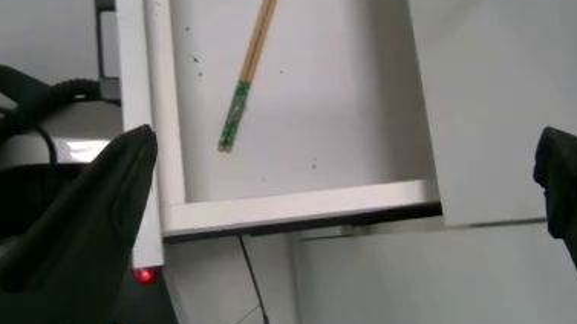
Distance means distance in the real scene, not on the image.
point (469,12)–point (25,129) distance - 50 centimeters
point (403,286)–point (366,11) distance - 30 centimeters
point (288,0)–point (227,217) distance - 28 centimeters
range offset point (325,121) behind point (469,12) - 22 centimeters
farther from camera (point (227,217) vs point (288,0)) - Point (288,0)
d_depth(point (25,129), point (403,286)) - 17 centimeters
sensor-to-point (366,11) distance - 54 centimeters
